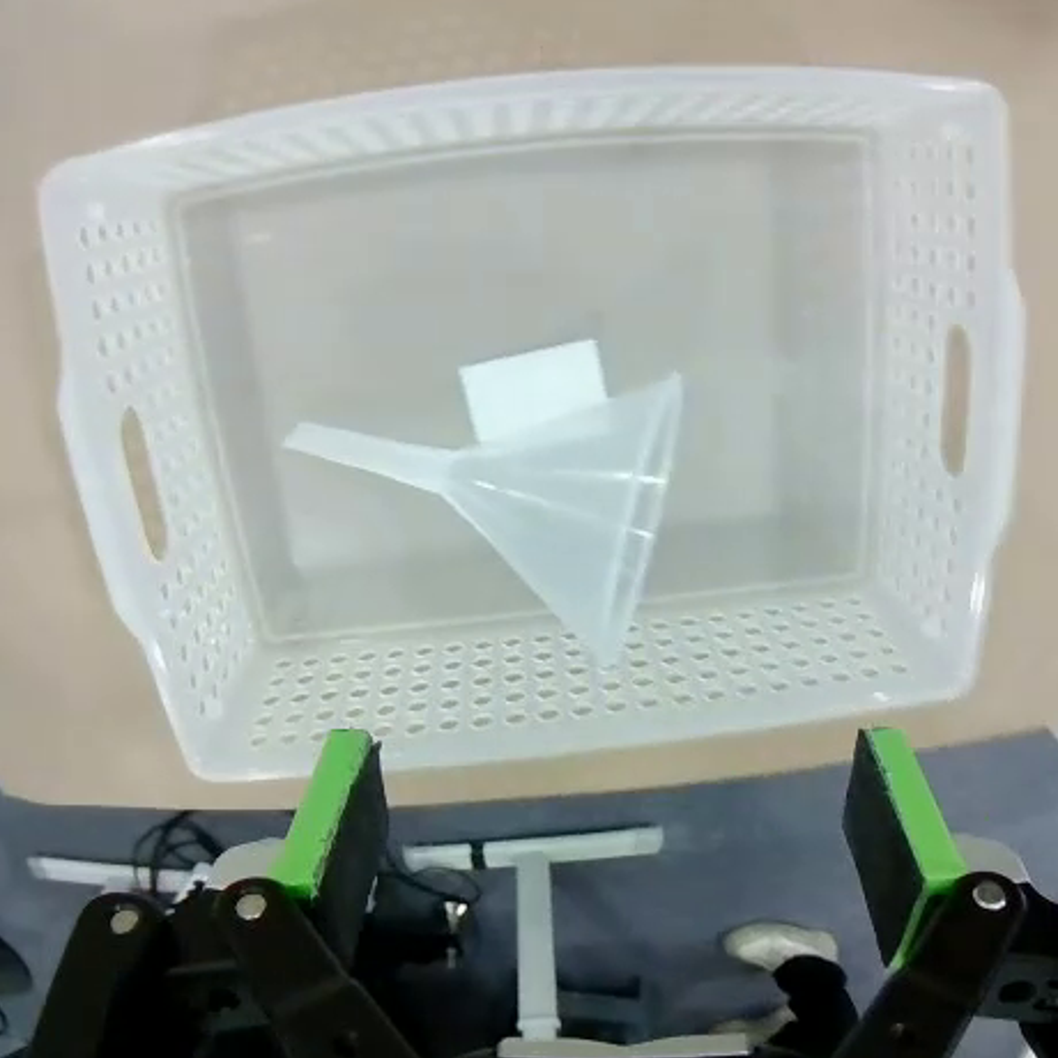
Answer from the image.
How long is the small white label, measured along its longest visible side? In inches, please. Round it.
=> 2 in
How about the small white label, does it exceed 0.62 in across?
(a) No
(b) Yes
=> b
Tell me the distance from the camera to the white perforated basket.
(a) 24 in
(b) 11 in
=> b
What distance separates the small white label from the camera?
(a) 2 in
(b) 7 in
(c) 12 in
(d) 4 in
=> c
